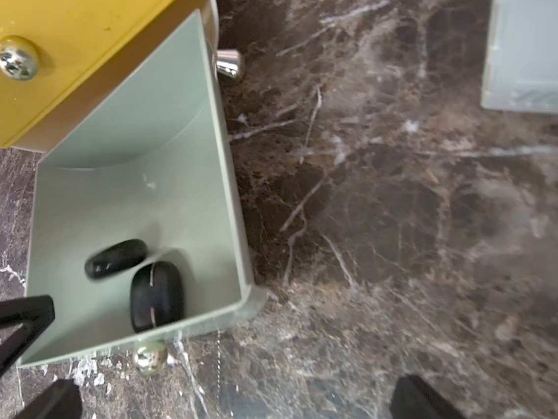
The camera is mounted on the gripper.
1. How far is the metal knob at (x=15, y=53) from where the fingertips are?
about 20.7 cm
